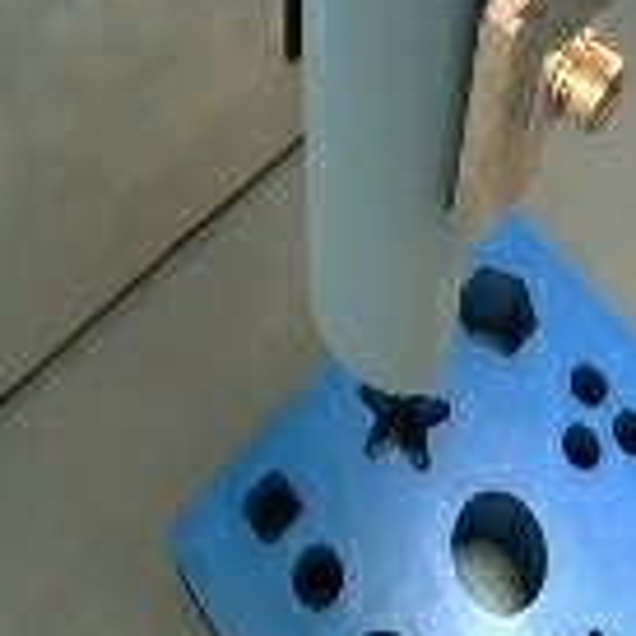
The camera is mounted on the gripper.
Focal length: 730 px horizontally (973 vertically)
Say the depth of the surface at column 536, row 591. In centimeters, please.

~34.5 cm.

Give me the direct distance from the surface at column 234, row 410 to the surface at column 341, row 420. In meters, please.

~0.083 m.

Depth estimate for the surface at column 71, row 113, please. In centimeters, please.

~42.4 cm.

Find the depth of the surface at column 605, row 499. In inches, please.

~13.5 in.

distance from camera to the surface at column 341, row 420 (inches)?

~14.4 in.

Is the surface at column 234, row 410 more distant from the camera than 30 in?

Nope.

